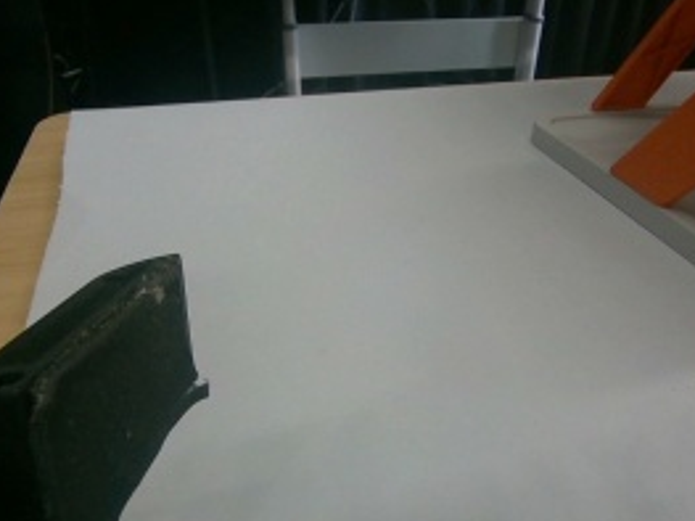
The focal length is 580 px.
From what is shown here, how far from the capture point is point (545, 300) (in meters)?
0.21

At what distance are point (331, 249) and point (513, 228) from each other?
83mm

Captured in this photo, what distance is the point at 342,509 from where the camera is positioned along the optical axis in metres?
0.14

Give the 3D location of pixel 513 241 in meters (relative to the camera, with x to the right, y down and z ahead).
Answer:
(0.072, -0.008, 0.244)

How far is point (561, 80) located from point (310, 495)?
0.40m

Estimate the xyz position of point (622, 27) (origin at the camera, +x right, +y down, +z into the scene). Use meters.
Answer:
(1.126, -0.954, 2.259)

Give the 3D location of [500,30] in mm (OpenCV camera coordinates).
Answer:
(538, -806, 1972)

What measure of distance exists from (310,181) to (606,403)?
18.0cm

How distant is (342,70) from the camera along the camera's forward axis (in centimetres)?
191.1

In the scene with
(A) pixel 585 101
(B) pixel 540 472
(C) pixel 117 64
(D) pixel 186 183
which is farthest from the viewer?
(C) pixel 117 64

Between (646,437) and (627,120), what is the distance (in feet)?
0.80

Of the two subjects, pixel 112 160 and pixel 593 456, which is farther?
pixel 112 160

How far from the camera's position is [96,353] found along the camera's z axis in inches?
2.91

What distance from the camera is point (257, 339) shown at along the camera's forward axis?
0.20 m

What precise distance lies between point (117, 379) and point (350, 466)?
0.09 meters

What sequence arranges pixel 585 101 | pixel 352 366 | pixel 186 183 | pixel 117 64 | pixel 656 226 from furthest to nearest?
pixel 117 64 > pixel 585 101 > pixel 186 183 > pixel 656 226 > pixel 352 366

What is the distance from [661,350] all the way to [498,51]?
2.01 meters

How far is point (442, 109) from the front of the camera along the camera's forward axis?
38.4 centimetres

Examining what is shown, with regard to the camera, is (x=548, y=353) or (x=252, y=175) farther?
(x=252, y=175)

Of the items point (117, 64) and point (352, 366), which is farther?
point (117, 64)

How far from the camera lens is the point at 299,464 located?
15.5 centimetres

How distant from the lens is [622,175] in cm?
26.0

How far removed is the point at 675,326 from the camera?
195 millimetres
